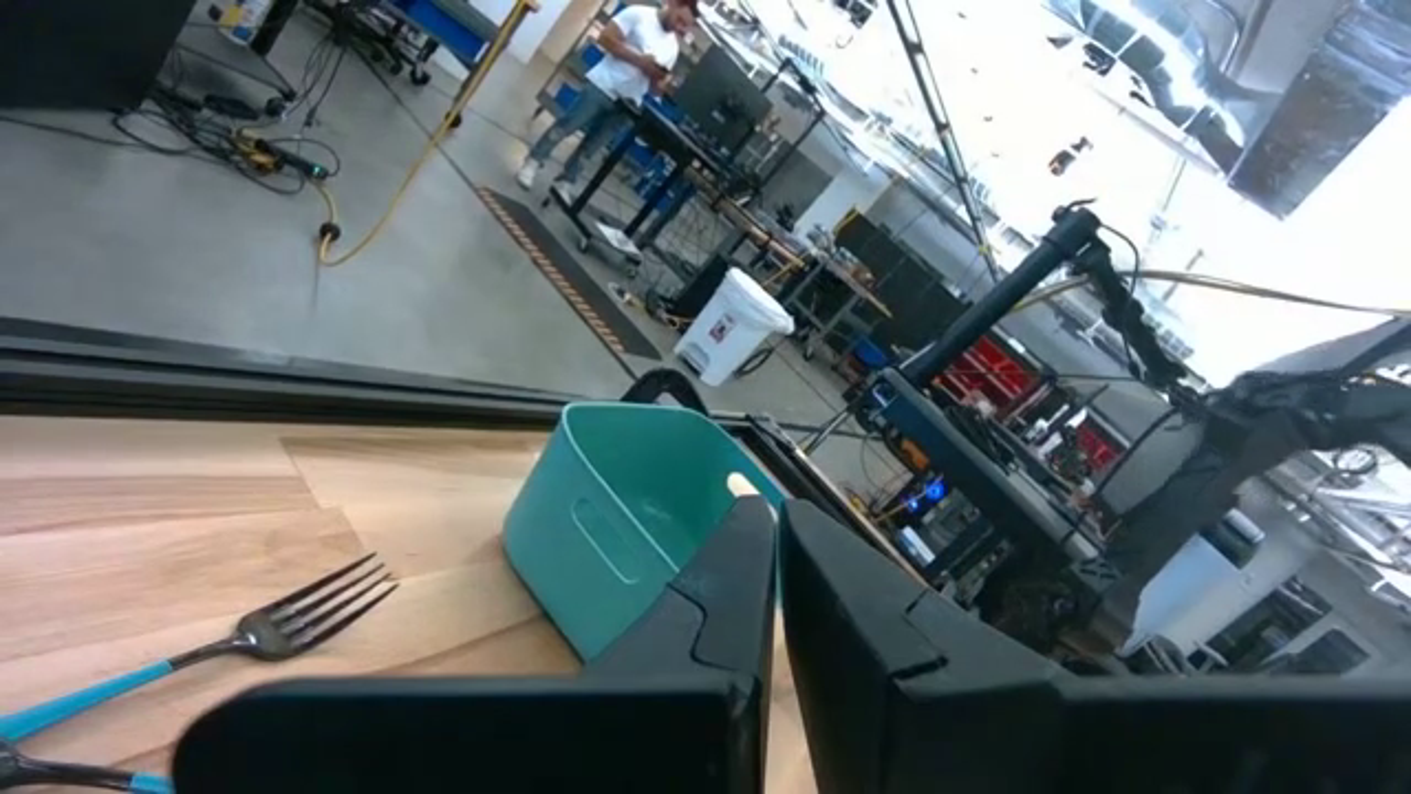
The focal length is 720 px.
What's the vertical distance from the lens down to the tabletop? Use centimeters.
23.1
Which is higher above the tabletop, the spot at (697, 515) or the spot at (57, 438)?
spot at (697, 515)
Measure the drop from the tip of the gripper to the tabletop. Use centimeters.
19.2
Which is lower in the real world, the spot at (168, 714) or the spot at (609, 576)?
spot at (168, 714)
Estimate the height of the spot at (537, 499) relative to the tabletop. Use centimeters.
4.2
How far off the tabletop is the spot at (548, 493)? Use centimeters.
4.9
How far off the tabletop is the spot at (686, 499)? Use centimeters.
3.0
